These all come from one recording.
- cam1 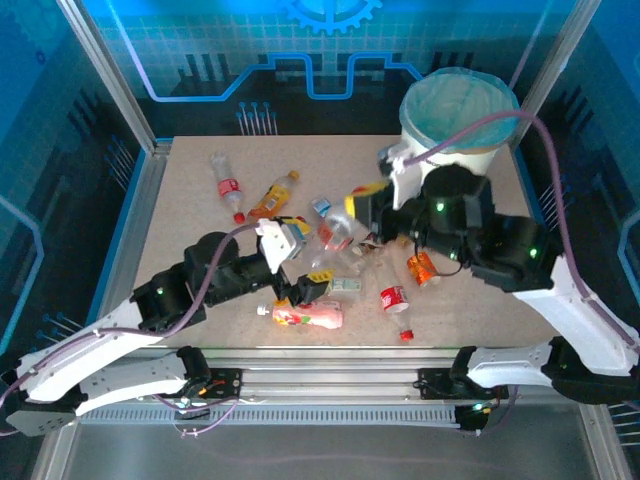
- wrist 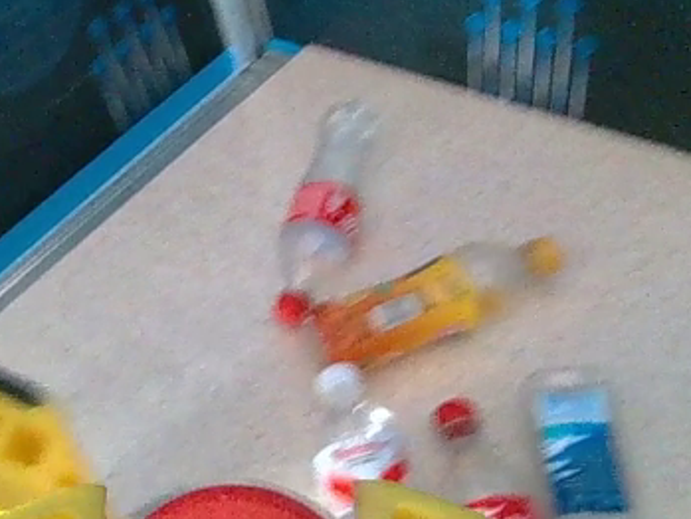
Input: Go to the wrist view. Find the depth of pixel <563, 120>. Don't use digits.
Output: eighty-one centimetres
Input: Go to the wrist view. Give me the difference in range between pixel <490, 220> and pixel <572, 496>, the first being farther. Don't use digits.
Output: twenty-three centimetres
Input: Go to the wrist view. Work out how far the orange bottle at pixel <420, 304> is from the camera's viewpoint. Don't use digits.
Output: sixty-one centimetres
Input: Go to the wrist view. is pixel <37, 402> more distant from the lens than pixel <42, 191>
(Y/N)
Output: N
